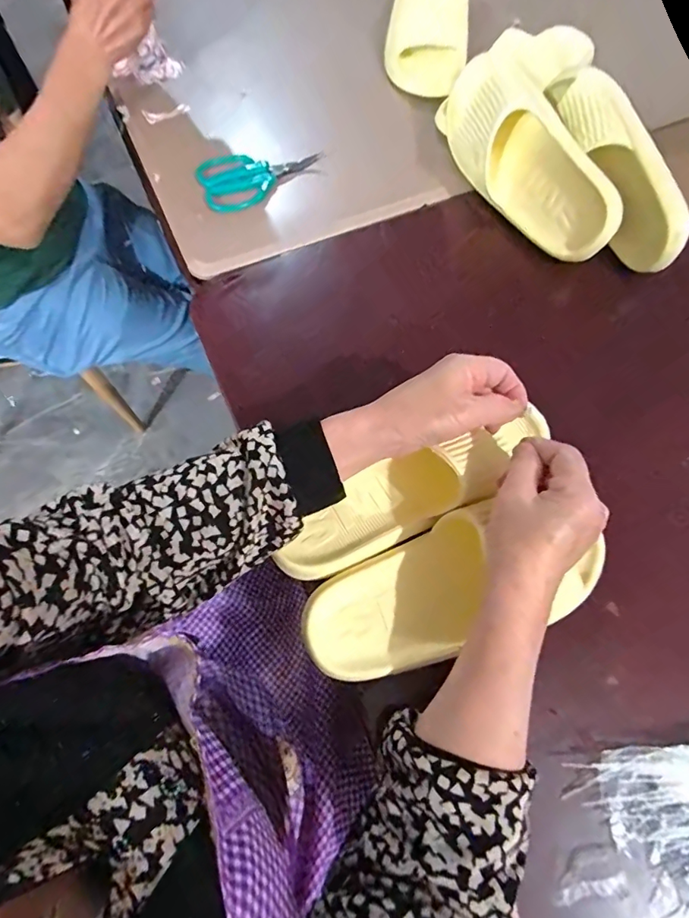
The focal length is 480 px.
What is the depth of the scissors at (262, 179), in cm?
58.4
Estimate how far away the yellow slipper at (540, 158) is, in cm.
54.1
